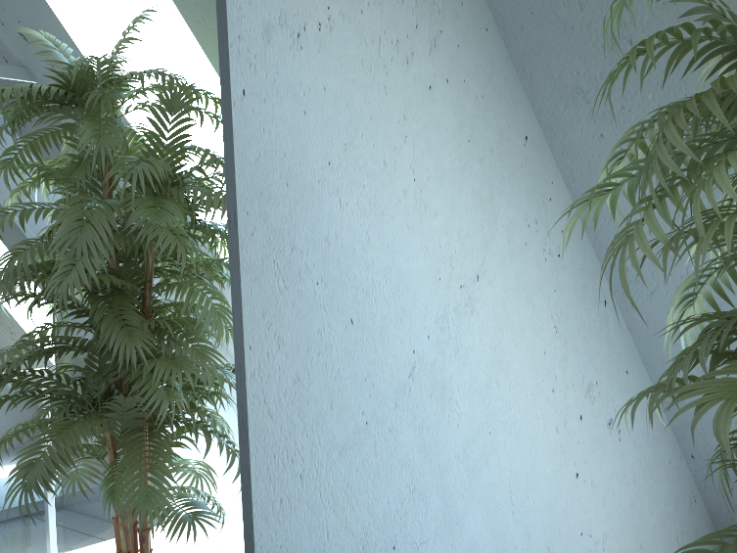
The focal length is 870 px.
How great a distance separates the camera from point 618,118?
227 centimetres

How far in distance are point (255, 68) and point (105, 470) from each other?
797mm

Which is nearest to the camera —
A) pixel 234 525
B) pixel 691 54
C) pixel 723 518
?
pixel 234 525

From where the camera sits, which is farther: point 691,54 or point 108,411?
point 691,54

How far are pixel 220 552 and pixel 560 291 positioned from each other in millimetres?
1270

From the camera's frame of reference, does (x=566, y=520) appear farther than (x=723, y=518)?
No

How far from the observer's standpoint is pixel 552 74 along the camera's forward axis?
229 centimetres

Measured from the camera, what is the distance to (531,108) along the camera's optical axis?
2402mm

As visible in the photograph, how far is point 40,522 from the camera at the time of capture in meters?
1.39

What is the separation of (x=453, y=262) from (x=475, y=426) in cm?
41

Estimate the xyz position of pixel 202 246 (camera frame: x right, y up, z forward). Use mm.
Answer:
(-307, 56, 1623)

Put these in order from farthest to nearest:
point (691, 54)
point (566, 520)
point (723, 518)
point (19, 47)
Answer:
point (723, 518), point (566, 520), point (691, 54), point (19, 47)

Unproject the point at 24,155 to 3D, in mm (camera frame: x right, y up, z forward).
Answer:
(-539, 191, 1393)

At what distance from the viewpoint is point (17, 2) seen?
139 centimetres

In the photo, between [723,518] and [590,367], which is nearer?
[590,367]

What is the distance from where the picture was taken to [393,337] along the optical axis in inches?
77.3

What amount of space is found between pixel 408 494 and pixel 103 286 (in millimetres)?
877

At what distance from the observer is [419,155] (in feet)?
6.72

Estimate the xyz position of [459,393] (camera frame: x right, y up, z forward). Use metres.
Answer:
(0.22, -0.29, 2.13)

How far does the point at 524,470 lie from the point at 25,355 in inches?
54.6

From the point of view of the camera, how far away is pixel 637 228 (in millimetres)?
1145

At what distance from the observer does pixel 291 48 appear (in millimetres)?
1774

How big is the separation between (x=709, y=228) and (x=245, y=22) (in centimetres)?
105
